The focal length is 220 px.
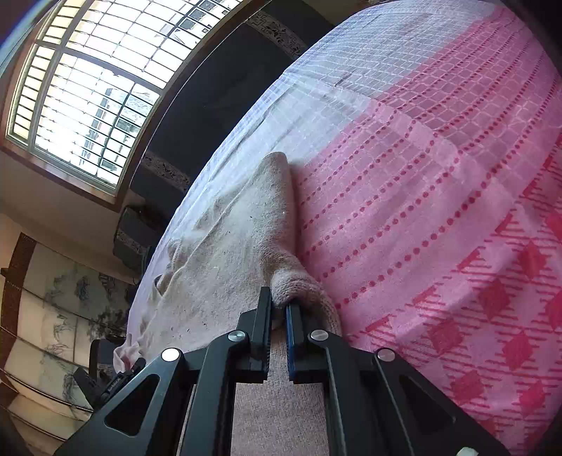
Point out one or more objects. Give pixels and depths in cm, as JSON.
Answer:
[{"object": "pink checked bedspread", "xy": [439, 210], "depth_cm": 8.4}]

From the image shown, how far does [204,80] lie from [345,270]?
3.802ft

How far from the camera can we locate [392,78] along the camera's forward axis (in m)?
0.13

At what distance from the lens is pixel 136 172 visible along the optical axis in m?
1.11

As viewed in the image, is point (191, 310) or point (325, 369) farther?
point (191, 310)

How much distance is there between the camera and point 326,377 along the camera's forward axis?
0.210 feet

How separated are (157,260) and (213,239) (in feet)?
1.14

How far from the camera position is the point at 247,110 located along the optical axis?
933 millimetres

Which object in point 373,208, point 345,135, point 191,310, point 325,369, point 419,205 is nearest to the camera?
point 325,369

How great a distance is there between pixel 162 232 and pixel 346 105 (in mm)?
1507

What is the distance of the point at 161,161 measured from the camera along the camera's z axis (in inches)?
43.00

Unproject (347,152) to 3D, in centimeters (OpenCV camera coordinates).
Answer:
(4.8, -6.4, 14.4)

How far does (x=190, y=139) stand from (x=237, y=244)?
110.6cm

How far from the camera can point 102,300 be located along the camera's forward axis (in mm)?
1464

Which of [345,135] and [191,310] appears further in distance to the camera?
[191,310]

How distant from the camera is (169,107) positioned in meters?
0.90

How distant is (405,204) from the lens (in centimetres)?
9.9

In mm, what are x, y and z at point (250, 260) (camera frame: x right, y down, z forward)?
(-22, 14, 157)
